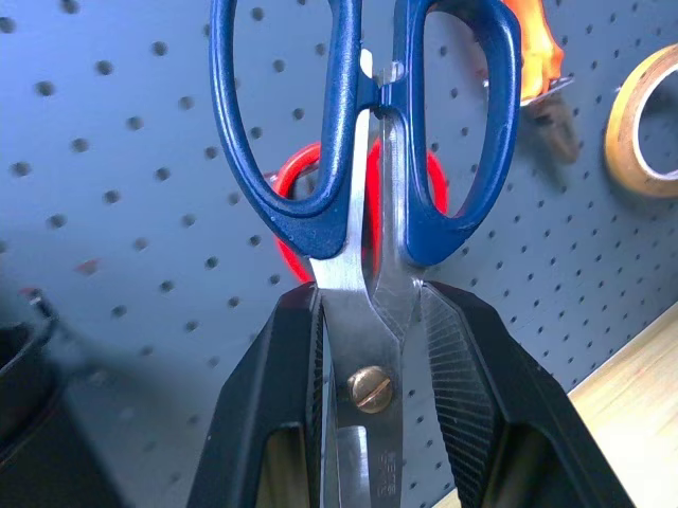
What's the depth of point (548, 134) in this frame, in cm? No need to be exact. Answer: I'd estimate 28 cm.
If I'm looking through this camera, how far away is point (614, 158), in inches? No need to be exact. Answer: Looks like 12 in.
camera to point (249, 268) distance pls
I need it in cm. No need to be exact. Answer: It's roughly 22 cm from the lens.
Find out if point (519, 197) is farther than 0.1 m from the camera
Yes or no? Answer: Yes.
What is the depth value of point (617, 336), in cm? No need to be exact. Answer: Point (617, 336) sits about 36 cm away.
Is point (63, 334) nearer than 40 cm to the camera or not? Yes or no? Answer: Yes.
